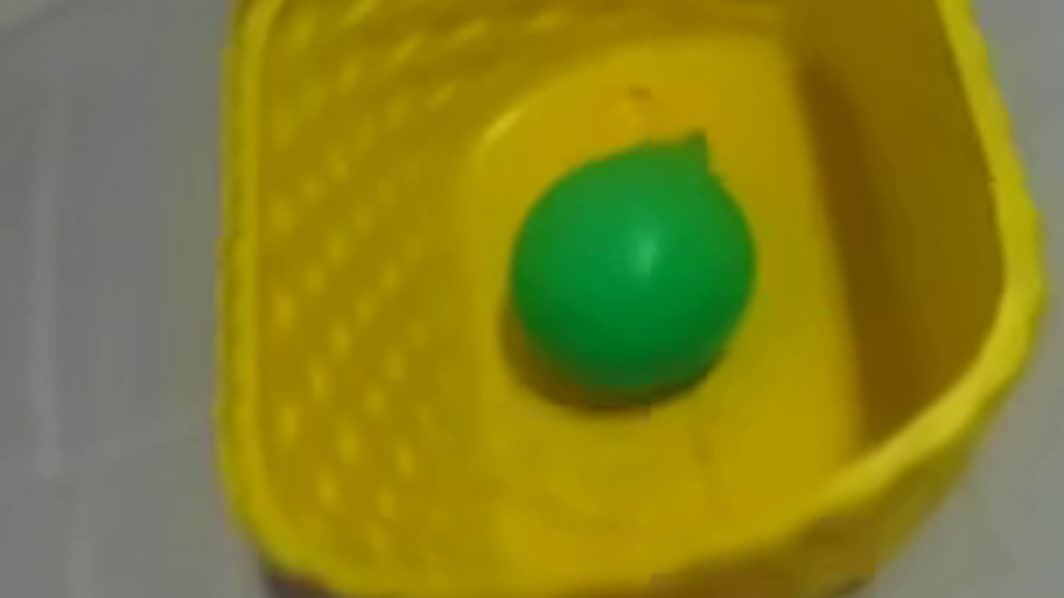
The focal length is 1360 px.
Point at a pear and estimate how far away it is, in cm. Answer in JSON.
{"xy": [635, 264], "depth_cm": 38.1}
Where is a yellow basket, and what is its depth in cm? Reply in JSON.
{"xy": [950, 117], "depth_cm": 31.5}
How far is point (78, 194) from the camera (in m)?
0.502
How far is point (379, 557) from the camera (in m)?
0.339
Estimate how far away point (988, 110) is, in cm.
29.2
